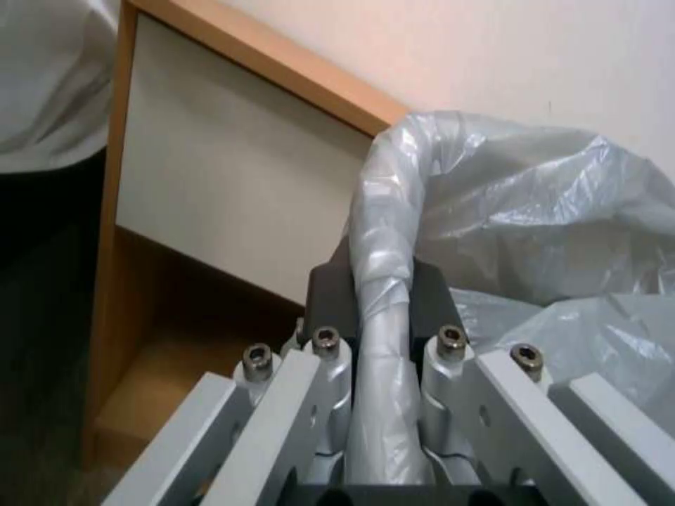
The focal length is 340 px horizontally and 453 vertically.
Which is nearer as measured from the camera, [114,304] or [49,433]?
[114,304]

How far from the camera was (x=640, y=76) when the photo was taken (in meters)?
0.61

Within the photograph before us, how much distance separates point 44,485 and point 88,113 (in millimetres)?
337

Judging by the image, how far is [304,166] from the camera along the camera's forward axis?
12.17 inches

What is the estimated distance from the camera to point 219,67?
280 millimetres

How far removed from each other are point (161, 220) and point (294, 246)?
0.13m

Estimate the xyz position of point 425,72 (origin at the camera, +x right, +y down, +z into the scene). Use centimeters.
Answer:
(15.1, -23.5, 59.7)

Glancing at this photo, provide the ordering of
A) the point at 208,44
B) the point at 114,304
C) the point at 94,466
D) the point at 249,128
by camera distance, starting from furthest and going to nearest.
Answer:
the point at 94,466 > the point at 114,304 > the point at 249,128 > the point at 208,44

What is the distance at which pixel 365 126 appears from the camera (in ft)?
0.92

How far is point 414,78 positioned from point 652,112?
17.55 inches

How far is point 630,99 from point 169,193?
767mm

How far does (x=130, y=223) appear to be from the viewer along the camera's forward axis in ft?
1.07

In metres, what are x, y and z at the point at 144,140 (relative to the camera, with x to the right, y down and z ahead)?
(-0.171, -0.075, 0.302)

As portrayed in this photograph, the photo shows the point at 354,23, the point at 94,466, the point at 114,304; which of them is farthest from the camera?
the point at 354,23

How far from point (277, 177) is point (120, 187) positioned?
0.480 feet

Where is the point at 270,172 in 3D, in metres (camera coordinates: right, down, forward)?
(-0.062, -0.054, 0.311)

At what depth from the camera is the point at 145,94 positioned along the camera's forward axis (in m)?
0.29

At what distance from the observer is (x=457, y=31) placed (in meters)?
0.58

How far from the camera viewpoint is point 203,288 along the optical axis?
0.66 m

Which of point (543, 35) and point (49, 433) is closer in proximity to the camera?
point (49, 433)

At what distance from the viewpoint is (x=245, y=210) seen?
323 millimetres

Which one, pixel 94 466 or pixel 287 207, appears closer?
pixel 287 207

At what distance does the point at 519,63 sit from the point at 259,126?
0.51m
